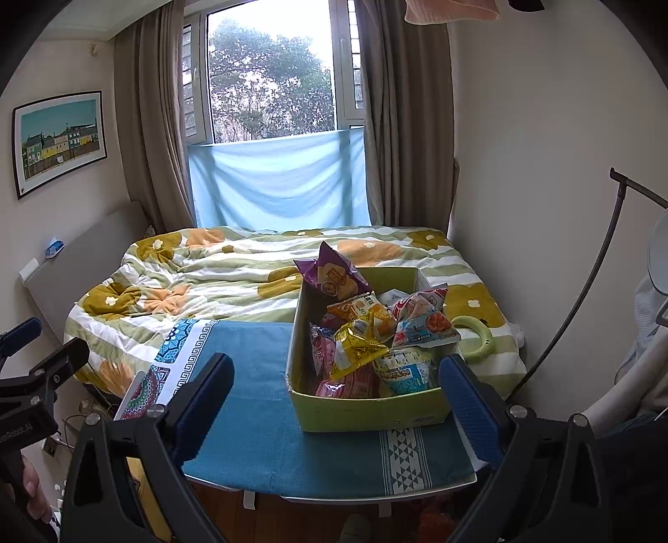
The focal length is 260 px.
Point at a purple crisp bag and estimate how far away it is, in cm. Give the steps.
Pixel: (332, 278)
Edges: (316, 290), (349, 260)
Span in the image = √((349 − 316)² + (290 − 260)²) = 45 px
Actual span ≈ 8.2 cm
Depth = focal length × actual span ÷ span in the image = 260 × 8.2 ÷ 45 = 47.4 cm
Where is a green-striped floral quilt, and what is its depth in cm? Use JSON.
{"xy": [234, 267], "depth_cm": 113.7}
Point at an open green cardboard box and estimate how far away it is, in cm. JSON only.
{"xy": [368, 412], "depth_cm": 30.2}
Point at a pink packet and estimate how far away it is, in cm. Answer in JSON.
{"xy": [347, 384], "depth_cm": 34.7}
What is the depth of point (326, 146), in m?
1.451
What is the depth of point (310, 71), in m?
1.177
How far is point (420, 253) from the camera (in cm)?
113.2
